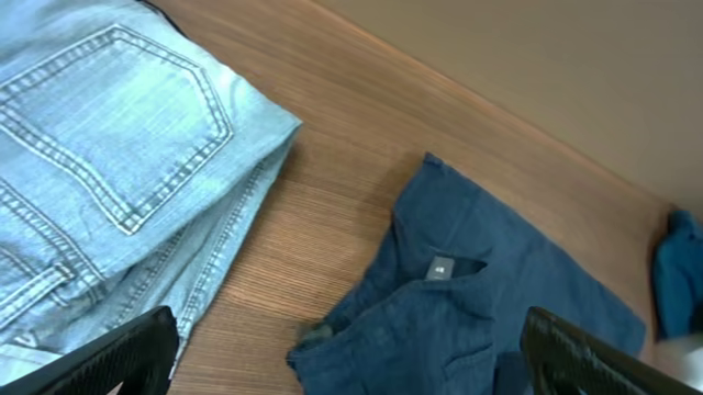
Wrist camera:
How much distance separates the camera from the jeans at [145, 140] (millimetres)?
approx. 266 mm
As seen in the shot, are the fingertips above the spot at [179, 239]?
no
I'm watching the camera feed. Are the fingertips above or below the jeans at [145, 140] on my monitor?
below
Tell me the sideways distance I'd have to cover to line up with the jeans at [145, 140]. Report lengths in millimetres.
155 mm to the left
